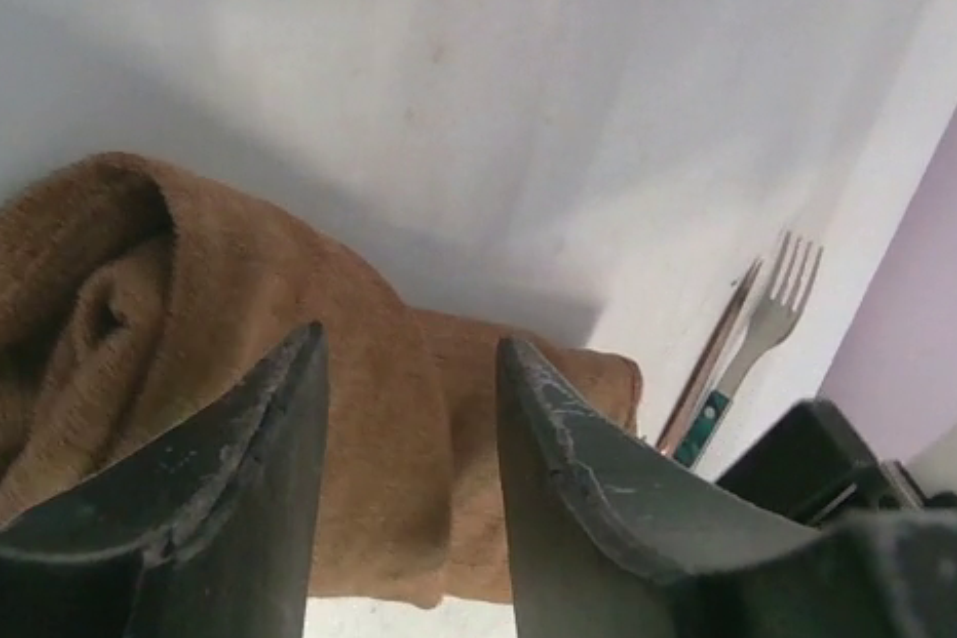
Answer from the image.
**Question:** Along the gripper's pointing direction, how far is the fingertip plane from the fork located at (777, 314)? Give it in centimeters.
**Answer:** 20.5

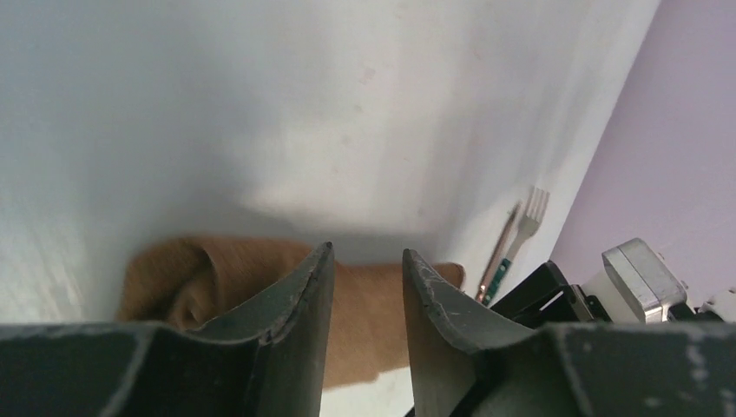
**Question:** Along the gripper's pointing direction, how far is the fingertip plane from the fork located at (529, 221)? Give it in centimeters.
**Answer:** 20.5

